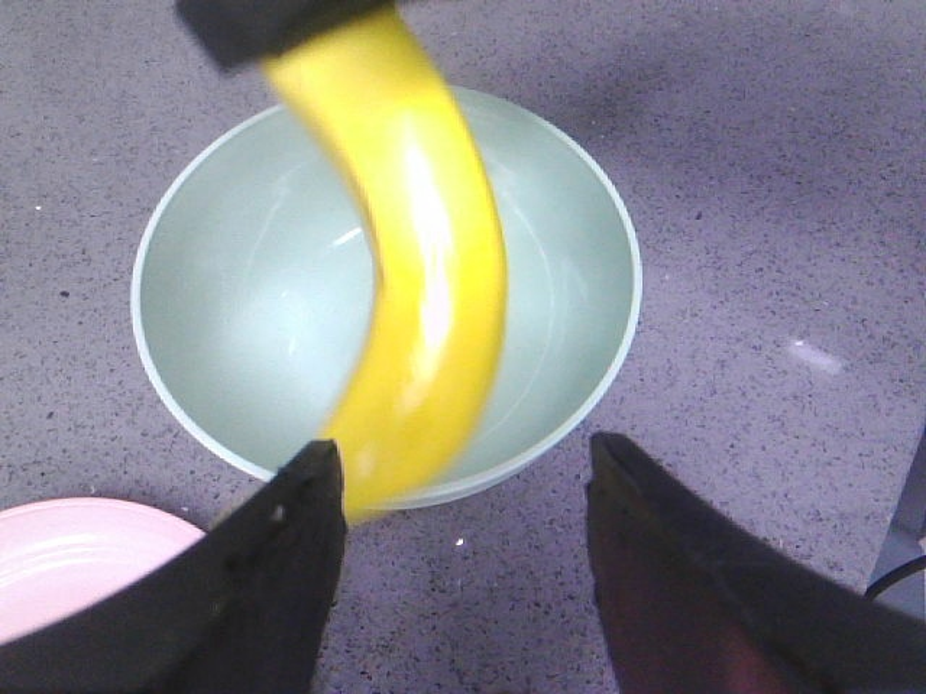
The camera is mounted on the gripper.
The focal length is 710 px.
**How far must the jaws travel forward to reach the level of the banana located at (434,288)? [inches] Just the number.**
2.4

**How far must the jaws travel forward to reach the level of the empty bowl located at (233,288)? [inches] Just the number.**
8.1

**I need to center on the empty bowl located at (233,288). Shift left or right?**
left

**How far left or right should I steer the arm to line up with the banana located at (434,288)? [inches] Just the number. Positive means right.**
-0.2

